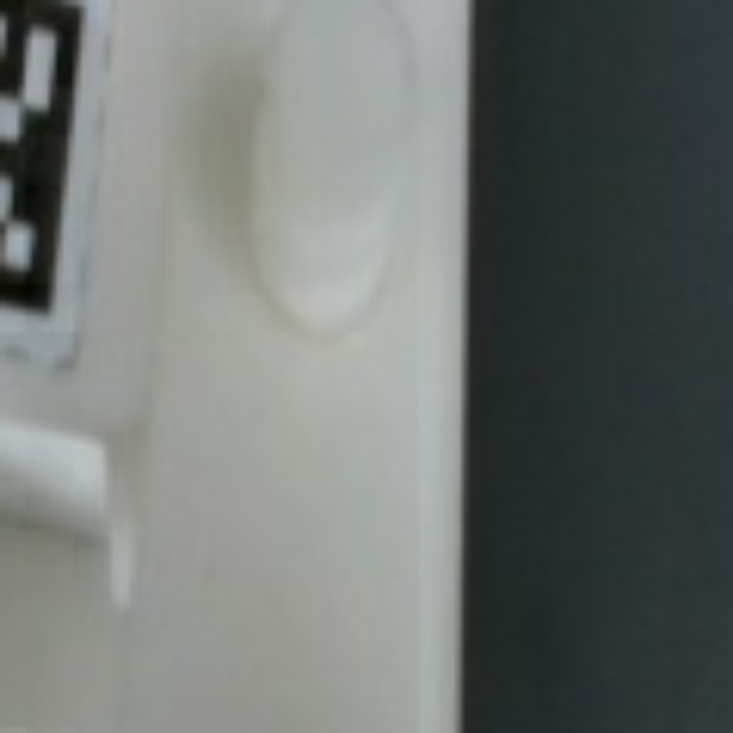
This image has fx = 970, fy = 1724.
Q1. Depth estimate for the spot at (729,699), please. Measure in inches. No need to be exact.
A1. ~8 inches

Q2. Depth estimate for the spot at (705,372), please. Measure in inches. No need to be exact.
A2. ~8 inches

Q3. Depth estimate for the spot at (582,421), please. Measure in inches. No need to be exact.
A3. ~8 inches

